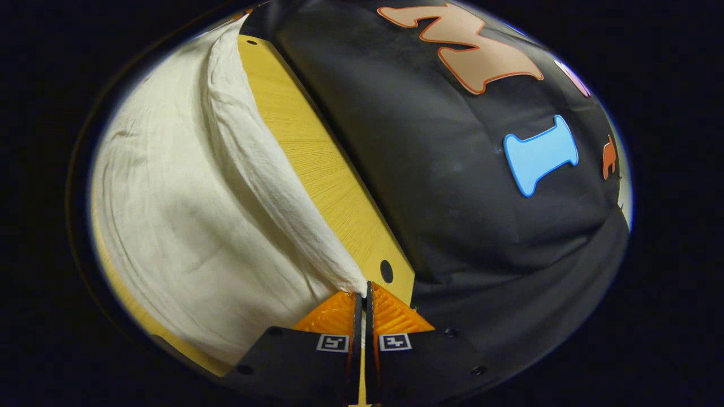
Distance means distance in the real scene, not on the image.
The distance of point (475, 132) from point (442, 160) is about 105 mm.
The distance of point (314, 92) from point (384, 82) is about 169 mm.
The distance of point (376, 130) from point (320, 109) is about 156 mm.
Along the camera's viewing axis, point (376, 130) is 337 mm out.
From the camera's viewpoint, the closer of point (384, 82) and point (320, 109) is point (384, 82).
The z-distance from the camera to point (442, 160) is 326 mm.
